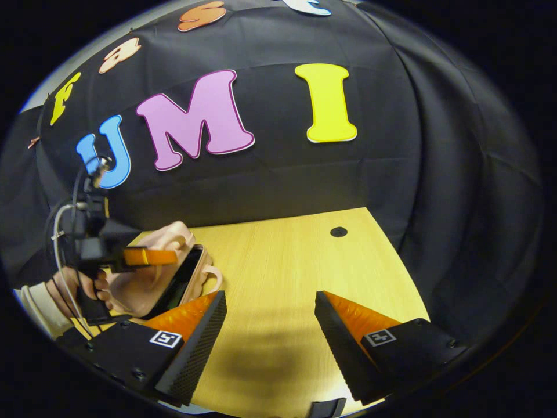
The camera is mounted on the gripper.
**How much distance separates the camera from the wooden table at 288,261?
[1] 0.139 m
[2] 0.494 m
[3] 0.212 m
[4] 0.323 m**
2

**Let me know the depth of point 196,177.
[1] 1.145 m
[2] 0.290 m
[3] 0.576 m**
3

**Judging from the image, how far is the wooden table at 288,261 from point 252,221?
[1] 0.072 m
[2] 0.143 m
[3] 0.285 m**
3

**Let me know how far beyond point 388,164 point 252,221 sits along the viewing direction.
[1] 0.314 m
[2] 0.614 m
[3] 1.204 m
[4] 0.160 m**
4

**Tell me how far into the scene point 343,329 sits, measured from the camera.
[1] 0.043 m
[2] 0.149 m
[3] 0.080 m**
3

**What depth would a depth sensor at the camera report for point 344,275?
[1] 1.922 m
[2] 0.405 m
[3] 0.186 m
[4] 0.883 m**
2

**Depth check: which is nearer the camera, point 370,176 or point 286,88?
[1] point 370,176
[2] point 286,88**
2

